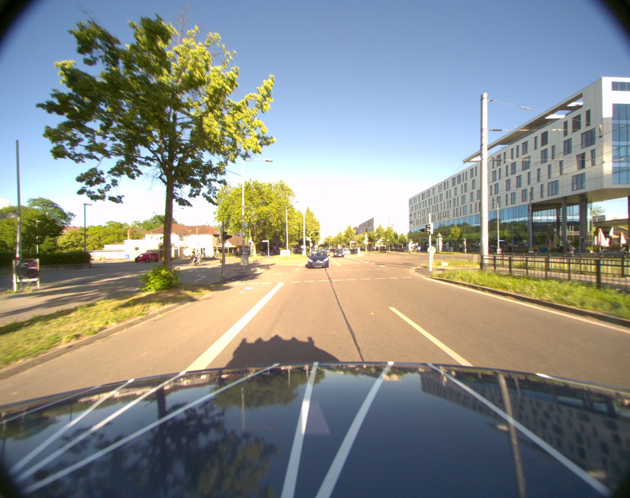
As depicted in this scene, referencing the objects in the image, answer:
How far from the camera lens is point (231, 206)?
40.0 meters

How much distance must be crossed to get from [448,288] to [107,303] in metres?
12.2

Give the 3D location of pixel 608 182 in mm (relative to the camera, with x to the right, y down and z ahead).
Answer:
(47268, -11115, 35832)

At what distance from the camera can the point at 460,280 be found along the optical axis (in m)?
9.22

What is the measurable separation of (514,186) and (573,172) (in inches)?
462

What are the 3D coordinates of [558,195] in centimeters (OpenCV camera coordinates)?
(4629, -1058, 4227)

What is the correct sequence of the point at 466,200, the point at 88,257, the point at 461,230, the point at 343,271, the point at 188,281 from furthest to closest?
the point at 466,200 > the point at 461,230 > the point at 88,257 > the point at 343,271 > the point at 188,281

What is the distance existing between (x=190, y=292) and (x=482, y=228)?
13.8 meters

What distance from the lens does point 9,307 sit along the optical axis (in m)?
6.77

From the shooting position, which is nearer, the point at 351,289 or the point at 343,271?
the point at 351,289

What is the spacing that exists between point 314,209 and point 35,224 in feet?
150

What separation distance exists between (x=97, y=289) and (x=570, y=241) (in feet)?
227

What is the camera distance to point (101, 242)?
7644 cm

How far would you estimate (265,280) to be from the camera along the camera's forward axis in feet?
42.6

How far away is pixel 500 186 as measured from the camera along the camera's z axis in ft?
182

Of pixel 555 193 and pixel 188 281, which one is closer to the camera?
pixel 188 281

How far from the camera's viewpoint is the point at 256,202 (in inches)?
1578

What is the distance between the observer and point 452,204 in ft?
245

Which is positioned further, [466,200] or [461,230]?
[466,200]

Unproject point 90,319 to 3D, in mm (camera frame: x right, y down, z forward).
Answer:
(-5453, 1638, 5345)

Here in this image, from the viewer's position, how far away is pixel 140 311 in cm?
581

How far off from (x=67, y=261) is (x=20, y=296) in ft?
54.3

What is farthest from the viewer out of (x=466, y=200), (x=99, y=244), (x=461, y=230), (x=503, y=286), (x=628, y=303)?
(x=99, y=244)
